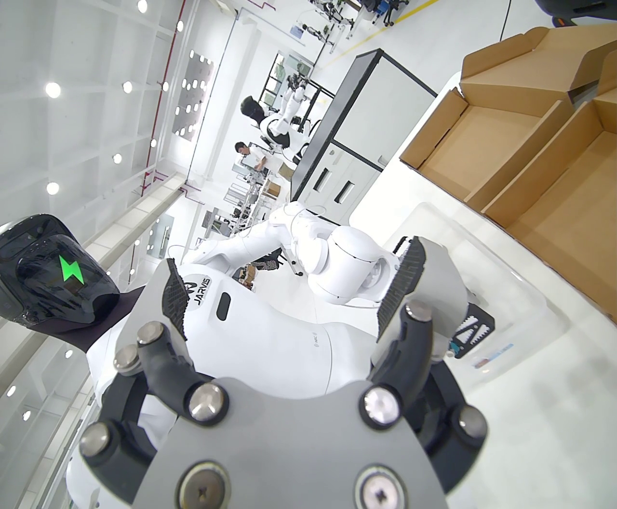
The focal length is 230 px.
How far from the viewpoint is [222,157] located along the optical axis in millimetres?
5235

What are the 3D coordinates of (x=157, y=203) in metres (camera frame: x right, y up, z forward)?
(-2.899, 0.910, 4.872)

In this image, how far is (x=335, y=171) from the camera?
1.045m

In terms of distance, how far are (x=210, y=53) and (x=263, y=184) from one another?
2946 mm

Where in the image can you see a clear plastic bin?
(520, 288)

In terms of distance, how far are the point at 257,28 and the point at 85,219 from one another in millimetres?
4573

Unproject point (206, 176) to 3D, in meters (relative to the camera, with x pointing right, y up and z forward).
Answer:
(-2.092, 1.657, 5.444)

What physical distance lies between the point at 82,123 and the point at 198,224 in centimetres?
283.8

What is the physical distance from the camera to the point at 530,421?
0.263 metres

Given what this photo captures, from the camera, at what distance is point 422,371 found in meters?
0.062

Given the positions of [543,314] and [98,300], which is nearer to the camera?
[543,314]

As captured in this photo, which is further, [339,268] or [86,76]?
[86,76]

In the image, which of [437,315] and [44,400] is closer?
[437,315]

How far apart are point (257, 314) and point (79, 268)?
337 mm

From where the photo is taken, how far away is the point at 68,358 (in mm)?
3936

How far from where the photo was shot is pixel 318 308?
2.549 m

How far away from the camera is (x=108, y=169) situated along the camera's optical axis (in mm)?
3920

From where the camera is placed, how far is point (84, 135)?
3.231 m
